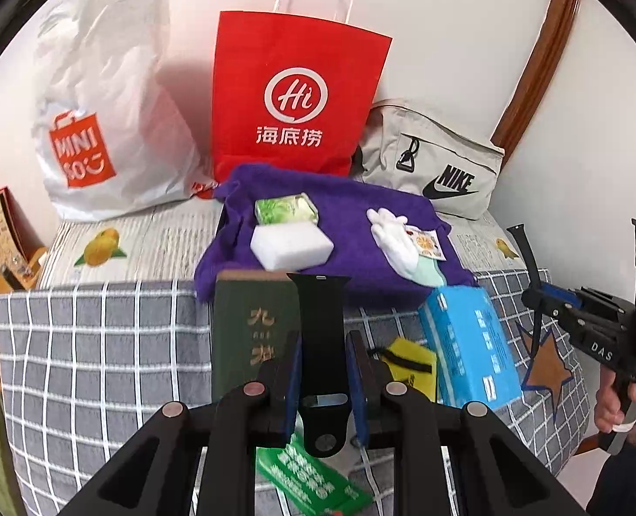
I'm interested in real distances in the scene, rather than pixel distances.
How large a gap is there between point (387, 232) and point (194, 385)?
0.31 m

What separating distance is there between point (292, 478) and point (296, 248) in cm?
22.7

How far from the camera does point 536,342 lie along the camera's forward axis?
0.604ft

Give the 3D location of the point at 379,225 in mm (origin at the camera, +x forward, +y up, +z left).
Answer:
(381, 48, -90)

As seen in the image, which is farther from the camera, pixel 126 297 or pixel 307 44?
pixel 307 44

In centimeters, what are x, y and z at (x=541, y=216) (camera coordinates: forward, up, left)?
(52.9, 12.0, -60.2)

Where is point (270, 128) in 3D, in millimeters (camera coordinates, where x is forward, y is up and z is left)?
(348, 187, 68)

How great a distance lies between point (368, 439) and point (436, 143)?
1.560 feet

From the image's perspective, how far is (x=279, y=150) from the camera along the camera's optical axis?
380 millimetres

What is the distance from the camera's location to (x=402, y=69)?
0.42 meters

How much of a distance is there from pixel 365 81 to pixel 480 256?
1.220 ft

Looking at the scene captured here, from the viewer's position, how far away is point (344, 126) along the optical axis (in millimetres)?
367

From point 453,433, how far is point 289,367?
61mm

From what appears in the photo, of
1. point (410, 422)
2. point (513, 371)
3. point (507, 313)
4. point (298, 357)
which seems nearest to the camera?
point (410, 422)

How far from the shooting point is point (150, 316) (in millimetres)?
230

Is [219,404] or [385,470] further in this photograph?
[385,470]

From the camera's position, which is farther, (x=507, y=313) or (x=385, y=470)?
(x=507, y=313)

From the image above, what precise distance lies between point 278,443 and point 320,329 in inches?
2.39

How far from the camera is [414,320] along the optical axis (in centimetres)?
31.5

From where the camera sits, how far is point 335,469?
0.593 ft

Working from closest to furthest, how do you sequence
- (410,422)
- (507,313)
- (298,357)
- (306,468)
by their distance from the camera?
(410,422)
(298,357)
(306,468)
(507,313)

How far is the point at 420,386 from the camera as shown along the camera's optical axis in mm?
238

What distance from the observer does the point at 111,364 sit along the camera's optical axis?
0.19 metres
